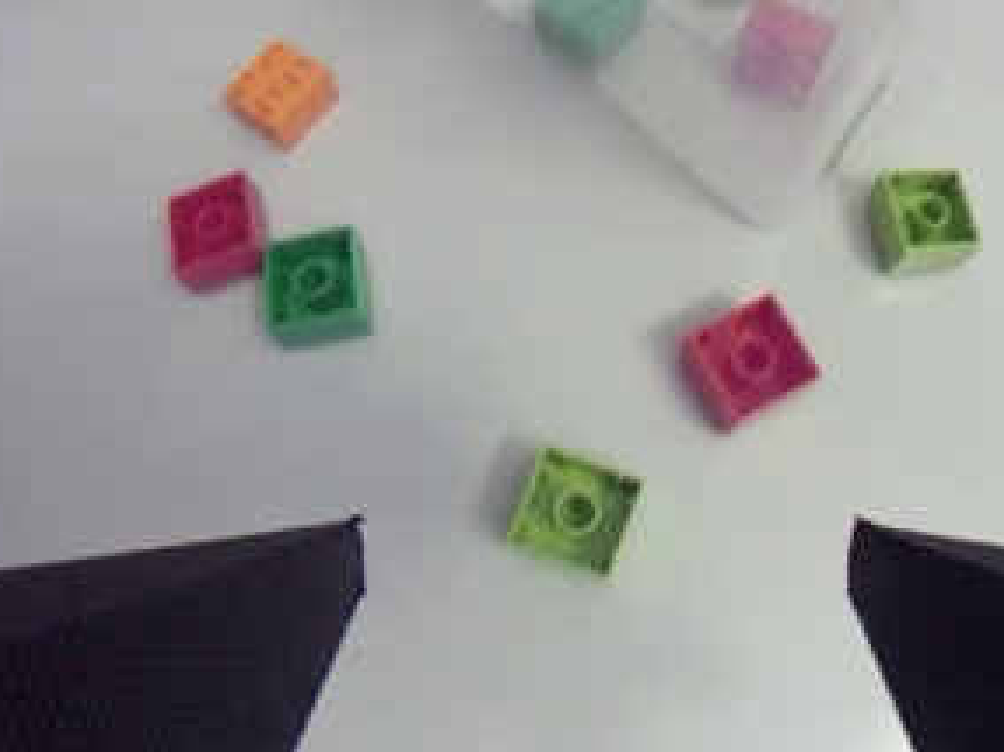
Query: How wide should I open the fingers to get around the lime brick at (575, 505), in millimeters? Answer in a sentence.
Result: The estimated width of the lime brick at (575, 505) is 32 mm.
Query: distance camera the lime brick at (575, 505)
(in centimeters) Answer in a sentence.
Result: The camera sees the lime brick at (575, 505) at a depth of 23.2 cm.
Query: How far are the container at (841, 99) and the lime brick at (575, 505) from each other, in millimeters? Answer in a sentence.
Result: The actual distance between the container at (841, 99) and the lime brick at (575, 505) is close to 136 mm.
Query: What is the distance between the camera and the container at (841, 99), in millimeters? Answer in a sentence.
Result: The container at (841, 99) is at a depth of 186 mm.
